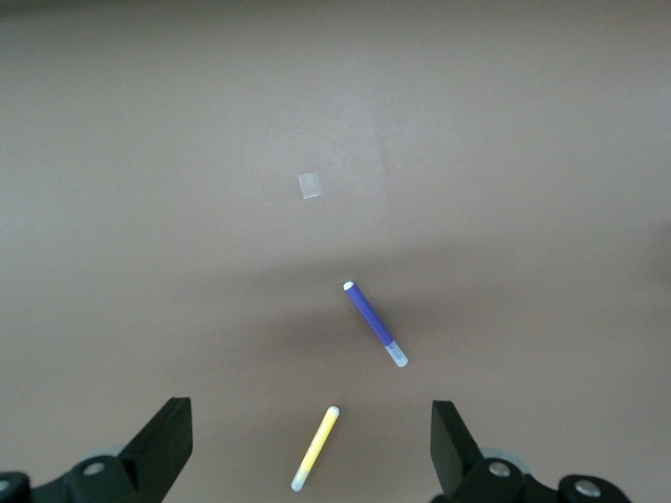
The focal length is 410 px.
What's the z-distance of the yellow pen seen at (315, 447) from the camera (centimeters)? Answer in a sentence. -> That's 54.5 centimeters.
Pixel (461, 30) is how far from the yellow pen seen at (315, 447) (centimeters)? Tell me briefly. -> Looks like 55.7 centimeters.
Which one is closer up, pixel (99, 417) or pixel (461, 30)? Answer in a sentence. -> Pretty sure it's pixel (461, 30).
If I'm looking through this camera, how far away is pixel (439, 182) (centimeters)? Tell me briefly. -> Somewhere near 50.1 centimeters.
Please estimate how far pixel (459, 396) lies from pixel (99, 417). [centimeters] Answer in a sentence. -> It's about 49.4 centimeters.
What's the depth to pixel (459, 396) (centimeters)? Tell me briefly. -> Depth: 54.4 centimeters.
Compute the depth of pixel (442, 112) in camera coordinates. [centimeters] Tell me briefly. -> Maybe 48.8 centimeters.
